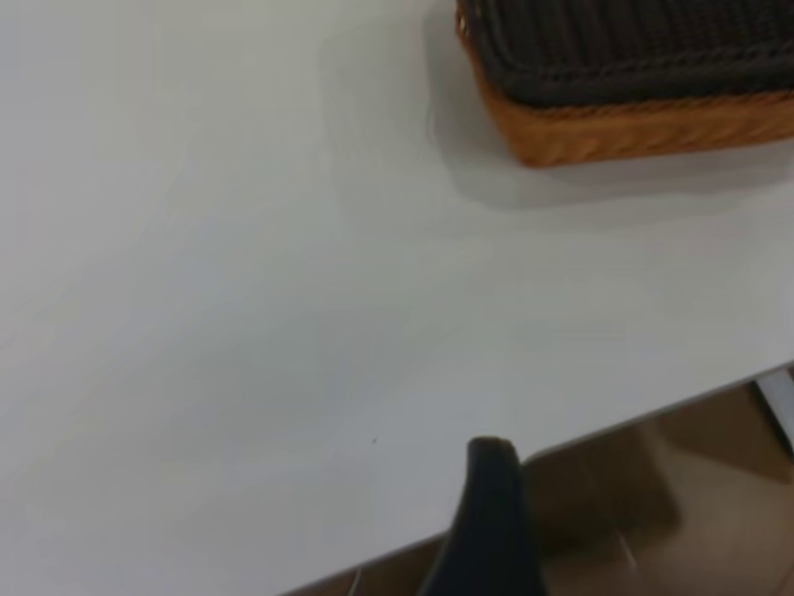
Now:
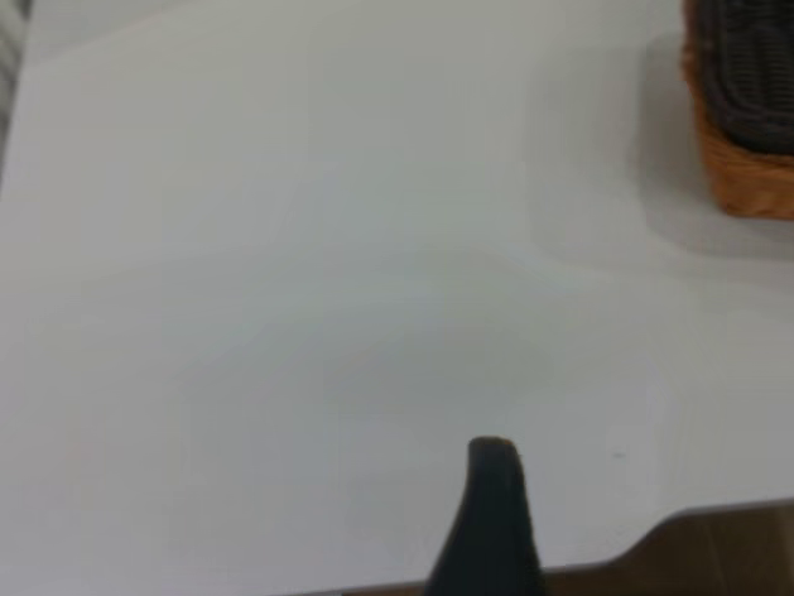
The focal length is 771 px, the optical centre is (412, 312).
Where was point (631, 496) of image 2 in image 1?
hidden
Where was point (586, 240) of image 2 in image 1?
[402, 216]
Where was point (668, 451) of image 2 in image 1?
[513, 404]
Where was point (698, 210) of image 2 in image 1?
[500, 168]
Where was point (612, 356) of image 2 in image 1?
[448, 325]
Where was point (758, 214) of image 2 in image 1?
[553, 163]
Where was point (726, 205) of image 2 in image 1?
[524, 159]
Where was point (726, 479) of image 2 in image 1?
[568, 418]
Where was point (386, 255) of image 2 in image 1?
[206, 268]
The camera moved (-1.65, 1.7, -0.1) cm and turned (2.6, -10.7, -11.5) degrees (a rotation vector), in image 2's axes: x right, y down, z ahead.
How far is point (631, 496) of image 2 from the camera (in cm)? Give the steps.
Same point in image 1: hidden, so can't triangulate
Depth ≈ 46.4 cm
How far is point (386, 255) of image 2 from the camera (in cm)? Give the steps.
Same point in image 1: (206, 268)
Lens distortion: small
Without the rotation = (206, 268) rotated by (-2.6, 10.7, 11.5) degrees = (363, 279)
Parallax in y = 279 - 255 = 24 px
Pixels from centre = 279 - 312 = -33 px
Depth = (focal length · move down - pixels from centre · move ahead) / parallax = (771 · 1.7 - (-33) · (-0.1)) / 24 = (1310.7 - 3.3) / 24 = 1307.4 / 24 = 54.5 cm
